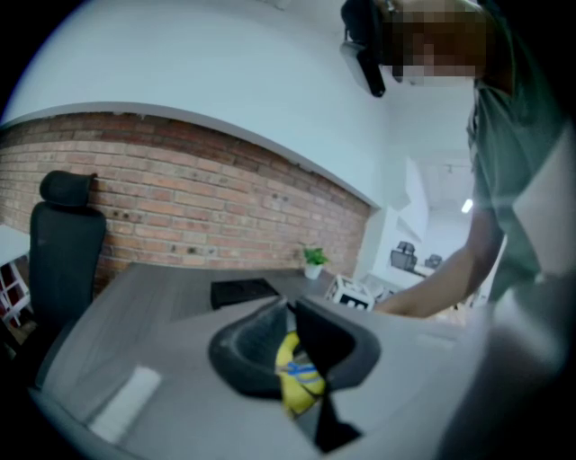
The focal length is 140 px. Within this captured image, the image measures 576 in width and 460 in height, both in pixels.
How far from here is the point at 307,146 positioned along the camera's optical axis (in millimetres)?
632

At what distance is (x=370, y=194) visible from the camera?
103.2 cm

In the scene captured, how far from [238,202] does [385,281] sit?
1.28 meters

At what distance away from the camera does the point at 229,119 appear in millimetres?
421

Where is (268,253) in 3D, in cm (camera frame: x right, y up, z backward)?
(-11.7, -13.7, -77.8)

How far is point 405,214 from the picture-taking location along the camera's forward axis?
1778 mm

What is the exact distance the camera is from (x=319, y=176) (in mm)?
876

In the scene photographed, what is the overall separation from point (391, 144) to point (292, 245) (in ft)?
5.09

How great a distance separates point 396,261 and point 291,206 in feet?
7.33

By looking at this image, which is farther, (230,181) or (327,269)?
(327,269)

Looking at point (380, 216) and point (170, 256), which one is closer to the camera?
point (170, 256)

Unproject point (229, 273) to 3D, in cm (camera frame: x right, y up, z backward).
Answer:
(-29.6, -21.5, -62.6)

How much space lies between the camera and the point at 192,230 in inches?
21.51

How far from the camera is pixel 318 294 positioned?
0.62m

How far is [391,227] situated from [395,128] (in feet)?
3.87

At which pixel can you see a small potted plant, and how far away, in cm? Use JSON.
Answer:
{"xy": [313, 262], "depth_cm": 78.1}

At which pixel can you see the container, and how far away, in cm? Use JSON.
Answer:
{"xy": [243, 292], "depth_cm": 39.7}

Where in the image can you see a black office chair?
[63, 242]

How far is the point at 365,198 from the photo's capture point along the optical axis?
3.487 feet

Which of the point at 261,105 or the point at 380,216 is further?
the point at 380,216
